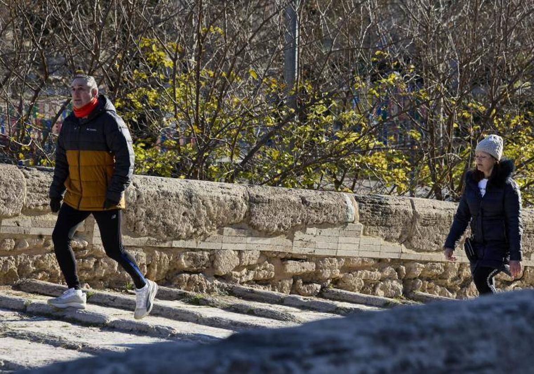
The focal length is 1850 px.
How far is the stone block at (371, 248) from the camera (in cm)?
1574.2
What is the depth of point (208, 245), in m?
13.977
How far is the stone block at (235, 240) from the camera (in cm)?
1421.9
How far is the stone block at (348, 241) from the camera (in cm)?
1543.7
